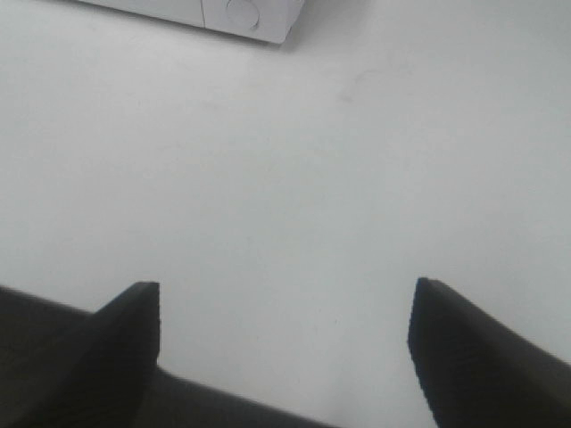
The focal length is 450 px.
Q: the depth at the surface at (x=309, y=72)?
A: 19 inches.
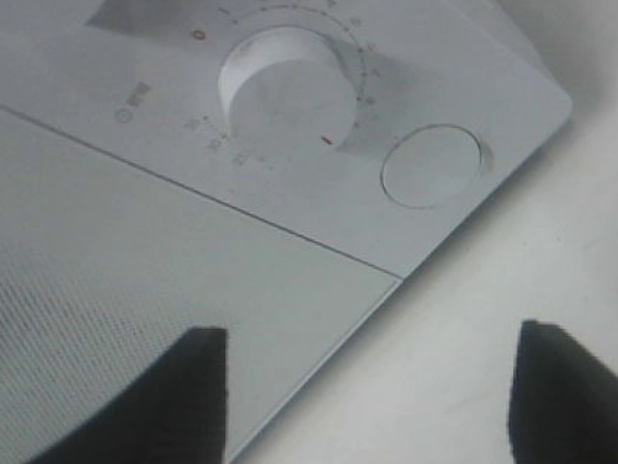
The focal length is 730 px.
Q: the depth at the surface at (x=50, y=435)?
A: 12 inches.
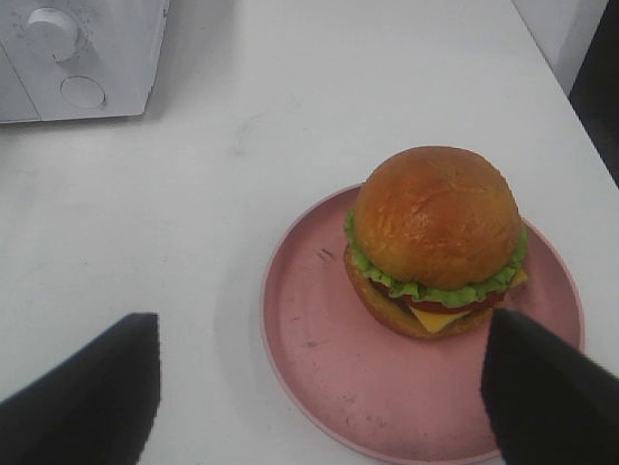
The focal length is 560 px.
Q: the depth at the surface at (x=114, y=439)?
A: 4 inches.
